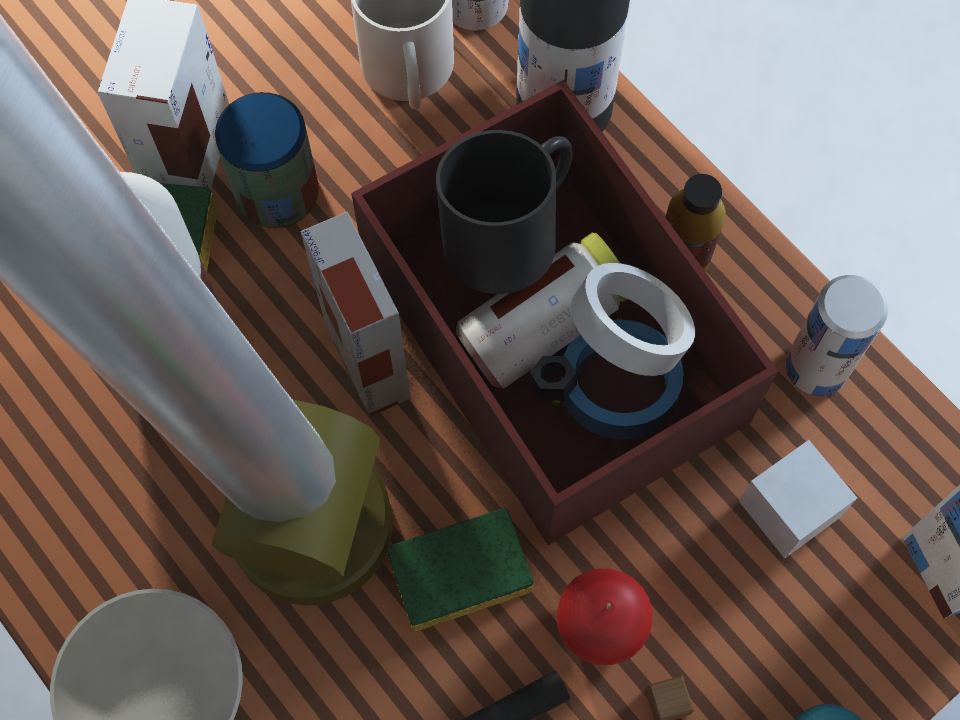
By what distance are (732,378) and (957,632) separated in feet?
0.869

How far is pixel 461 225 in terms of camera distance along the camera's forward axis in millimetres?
1070

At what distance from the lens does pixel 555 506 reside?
1044 millimetres

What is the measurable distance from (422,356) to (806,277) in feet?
1.113

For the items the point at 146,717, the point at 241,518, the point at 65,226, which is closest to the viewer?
the point at 65,226

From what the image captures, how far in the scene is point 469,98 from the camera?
1.303m

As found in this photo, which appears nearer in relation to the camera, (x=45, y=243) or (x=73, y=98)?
(x=45, y=243)

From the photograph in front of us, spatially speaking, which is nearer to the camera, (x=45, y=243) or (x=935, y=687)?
(x=45, y=243)

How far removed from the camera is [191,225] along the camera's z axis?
1.212m

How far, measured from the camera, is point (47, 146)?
60.1 cm

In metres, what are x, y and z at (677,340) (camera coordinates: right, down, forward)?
(0.152, -0.015, 1.098)

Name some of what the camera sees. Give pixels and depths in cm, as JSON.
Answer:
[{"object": "can", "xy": [267, 159], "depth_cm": 115.6}, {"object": "jar", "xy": [534, 315], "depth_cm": 113.5}]

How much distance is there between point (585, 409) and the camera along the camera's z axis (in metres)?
1.142

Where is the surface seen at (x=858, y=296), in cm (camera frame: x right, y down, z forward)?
(28.7, -4.8, 108.4)

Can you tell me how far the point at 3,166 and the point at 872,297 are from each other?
2.302ft

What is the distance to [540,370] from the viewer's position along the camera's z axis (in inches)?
44.94

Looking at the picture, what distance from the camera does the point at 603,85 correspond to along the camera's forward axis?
3.961 feet

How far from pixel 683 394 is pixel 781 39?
1155mm
